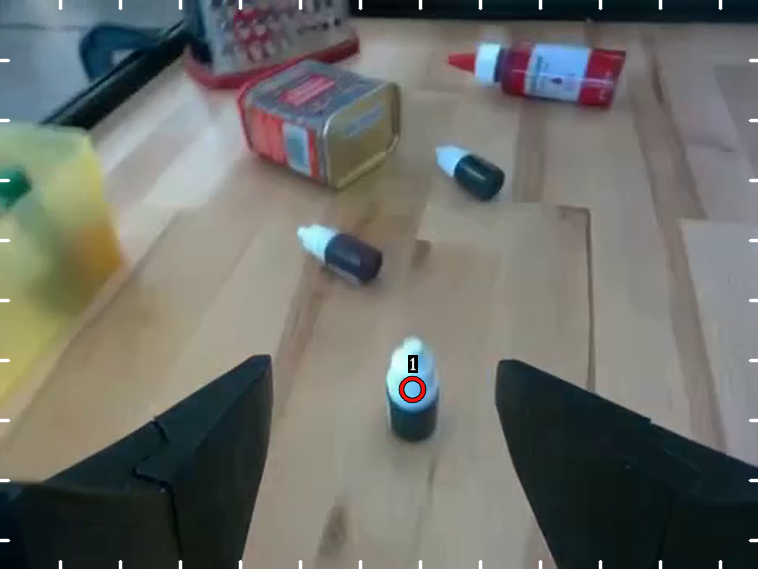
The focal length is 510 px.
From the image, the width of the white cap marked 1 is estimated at 1.6 cm.
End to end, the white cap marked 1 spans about 2.5 cm.
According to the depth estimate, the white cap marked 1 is 17.2 cm from the camera.
